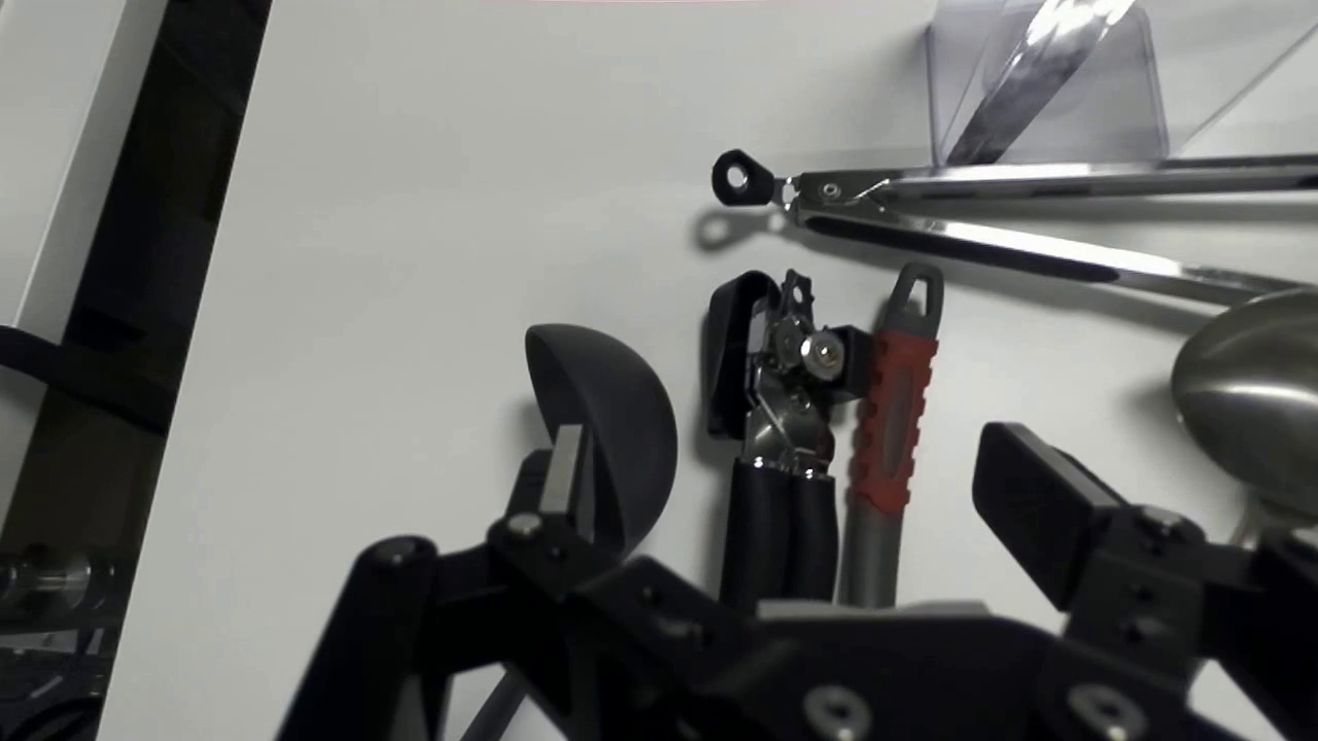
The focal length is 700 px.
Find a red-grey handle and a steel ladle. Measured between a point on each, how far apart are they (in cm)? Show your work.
Red-grey handle: at (895, 412), depth ≈ 27.2 cm
Steel ladle: at (1256, 395), depth ≈ 24.7 cm
Offset across the image ≈ 11.8 cm
Depth offset = 27.2 - 24.7 = 2.5 cm
Total distance = √(offset across the image² + depth offset²) = √(11.8² + 2.5²) = 12.1 cm
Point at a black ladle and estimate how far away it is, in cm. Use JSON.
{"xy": [628, 412], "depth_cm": 22.2}
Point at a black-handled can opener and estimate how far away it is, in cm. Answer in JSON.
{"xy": [783, 432], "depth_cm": 26.2}
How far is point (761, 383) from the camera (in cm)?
26.1
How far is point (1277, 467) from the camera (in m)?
0.252
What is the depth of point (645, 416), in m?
0.228
